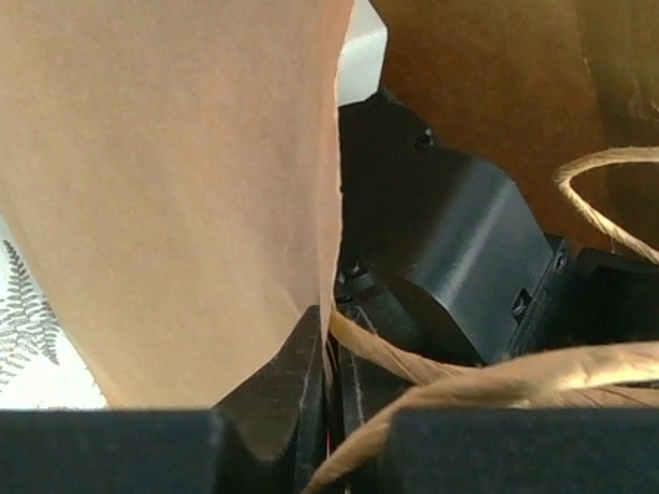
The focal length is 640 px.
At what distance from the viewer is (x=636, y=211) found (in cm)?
21.8

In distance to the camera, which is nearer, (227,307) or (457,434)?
(457,434)

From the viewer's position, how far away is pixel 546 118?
8.93 inches

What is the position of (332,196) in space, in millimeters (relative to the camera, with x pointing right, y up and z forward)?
(1, 11, 138)

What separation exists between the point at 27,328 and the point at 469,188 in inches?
11.84

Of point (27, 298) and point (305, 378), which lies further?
point (27, 298)

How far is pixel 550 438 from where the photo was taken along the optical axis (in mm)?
33

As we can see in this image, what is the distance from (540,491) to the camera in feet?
0.10

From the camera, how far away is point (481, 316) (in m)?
0.15

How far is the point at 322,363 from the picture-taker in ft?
0.35

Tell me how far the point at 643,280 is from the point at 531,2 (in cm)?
10.0

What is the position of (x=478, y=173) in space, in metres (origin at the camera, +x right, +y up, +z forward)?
(0.032, 0.016, 0.137)

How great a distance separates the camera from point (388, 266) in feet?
0.43

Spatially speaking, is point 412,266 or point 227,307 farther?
point 227,307

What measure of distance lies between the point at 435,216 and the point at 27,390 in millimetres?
309

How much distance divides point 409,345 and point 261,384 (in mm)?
69

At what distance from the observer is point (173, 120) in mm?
180

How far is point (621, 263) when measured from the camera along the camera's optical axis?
0.19m

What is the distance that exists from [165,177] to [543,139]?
136mm

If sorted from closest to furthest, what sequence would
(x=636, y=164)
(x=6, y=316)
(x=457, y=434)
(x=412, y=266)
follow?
(x=457, y=434), (x=412, y=266), (x=636, y=164), (x=6, y=316)

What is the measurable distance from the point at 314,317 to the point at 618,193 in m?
0.14

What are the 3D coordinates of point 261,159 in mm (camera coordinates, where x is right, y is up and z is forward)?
(-17, 21, 156)

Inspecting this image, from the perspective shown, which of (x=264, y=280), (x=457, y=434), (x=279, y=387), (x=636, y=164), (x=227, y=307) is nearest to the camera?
(x=457, y=434)
